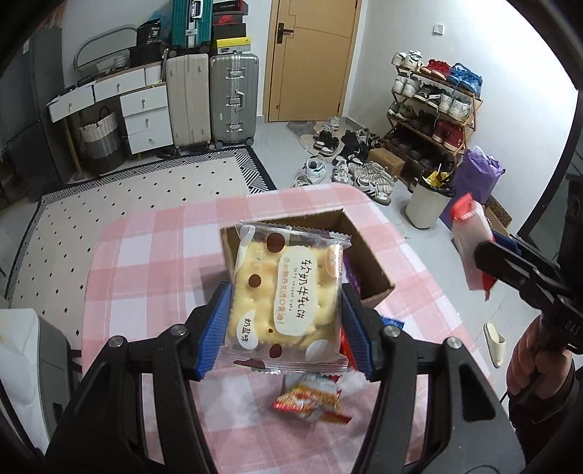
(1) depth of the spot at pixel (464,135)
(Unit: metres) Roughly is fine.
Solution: Around 1.09 metres
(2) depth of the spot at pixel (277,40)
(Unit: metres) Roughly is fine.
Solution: Around 1.55 metres
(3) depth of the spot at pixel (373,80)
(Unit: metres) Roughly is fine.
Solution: Around 1.87 metres
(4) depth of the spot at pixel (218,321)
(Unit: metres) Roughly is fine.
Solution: Around 0.09 metres
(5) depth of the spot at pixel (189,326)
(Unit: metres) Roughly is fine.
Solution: Around 0.08 metres
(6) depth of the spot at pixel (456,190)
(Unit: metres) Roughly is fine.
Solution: Around 1.22 metres
